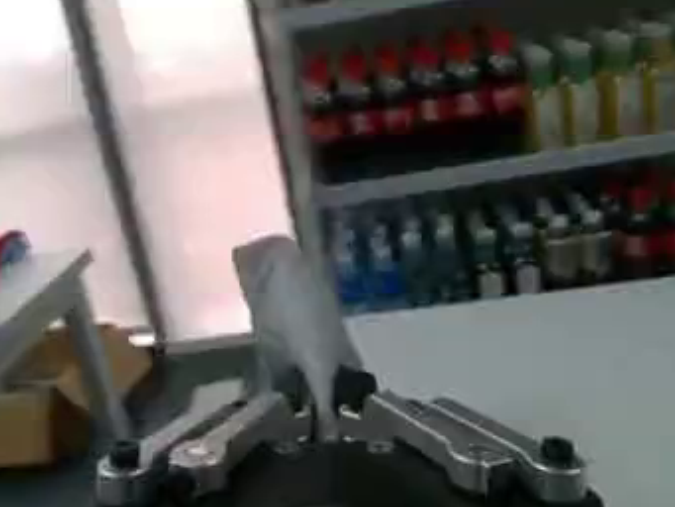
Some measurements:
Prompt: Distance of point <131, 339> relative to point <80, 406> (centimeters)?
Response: 41.3cm

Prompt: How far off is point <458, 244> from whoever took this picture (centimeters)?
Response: 142.5cm

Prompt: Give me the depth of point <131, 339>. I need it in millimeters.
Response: 2231mm

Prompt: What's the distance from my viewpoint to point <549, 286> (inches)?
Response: 55.5in

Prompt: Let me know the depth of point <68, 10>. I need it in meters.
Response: 1.809m

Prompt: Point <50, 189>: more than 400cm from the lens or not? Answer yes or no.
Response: no

